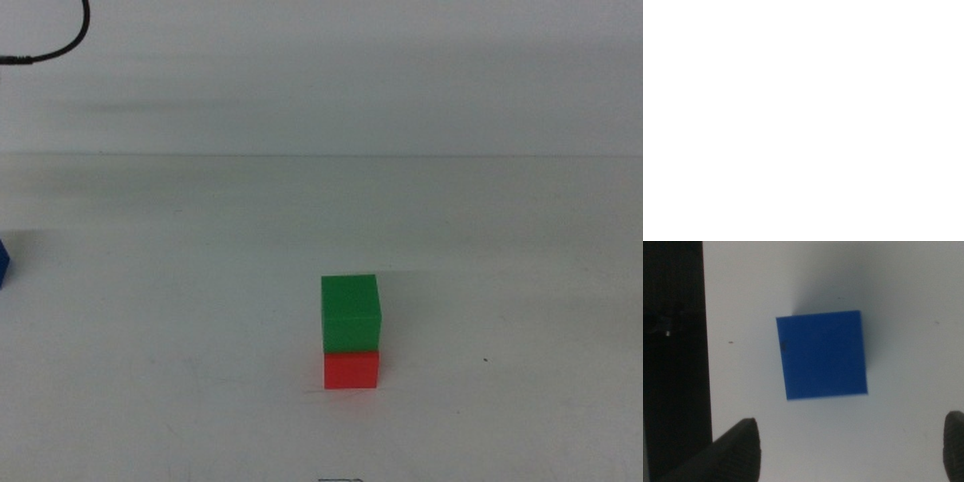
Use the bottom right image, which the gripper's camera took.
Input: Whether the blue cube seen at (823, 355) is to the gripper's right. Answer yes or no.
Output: no
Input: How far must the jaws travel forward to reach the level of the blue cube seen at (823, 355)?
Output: approximately 6.7 cm
